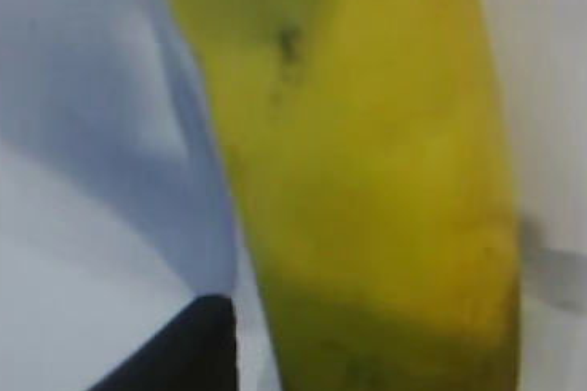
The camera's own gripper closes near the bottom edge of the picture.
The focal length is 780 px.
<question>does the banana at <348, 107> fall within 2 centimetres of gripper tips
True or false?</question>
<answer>false</answer>
